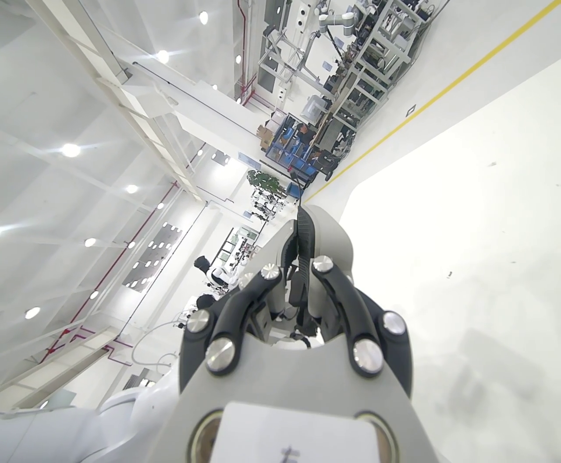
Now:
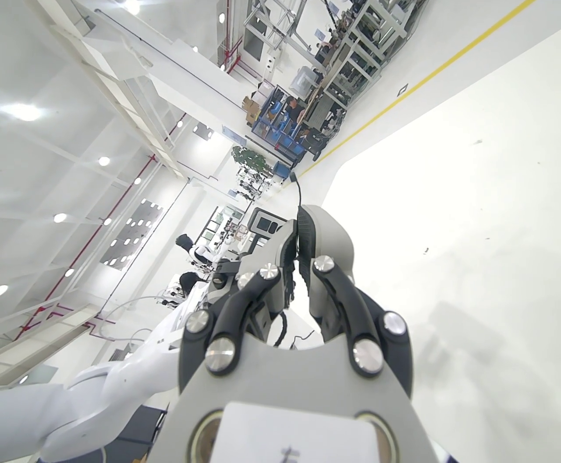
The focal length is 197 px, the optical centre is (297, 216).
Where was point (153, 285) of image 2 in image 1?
[170, 307]
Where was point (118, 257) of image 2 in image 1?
[139, 279]
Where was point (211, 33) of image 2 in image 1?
[229, 72]
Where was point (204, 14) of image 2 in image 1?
[222, 57]
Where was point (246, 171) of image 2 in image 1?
[260, 192]
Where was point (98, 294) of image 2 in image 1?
[118, 316]
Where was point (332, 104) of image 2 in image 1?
[342, 127]
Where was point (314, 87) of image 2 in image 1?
[324, 113]
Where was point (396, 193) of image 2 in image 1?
[413, 214]
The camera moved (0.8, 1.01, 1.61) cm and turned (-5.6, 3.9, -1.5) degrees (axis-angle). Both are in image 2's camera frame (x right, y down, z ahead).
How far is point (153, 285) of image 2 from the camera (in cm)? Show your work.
Match in image 1: (170, 307)
Lens distortion: small
Corrected for the turn = (170, 307) rotated by (5.6, -3.9, 1.5) degrees = (154, 285)
Parallax in x = 154 - 153 = 1 px, too small to triangulate
Depth by eye: about 577.0 cm
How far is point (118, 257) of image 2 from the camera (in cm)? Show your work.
Match in image 1: (139, 279)
Lens distortion: small
Corrected for the turn = (139, 279) rotated by (5.6, -3.9, 1.5) degrees = (119, 257)
Parallax in x = 119 - 118 = 1 px, too small to triangulate
Depth by eye: about 573.2 cm
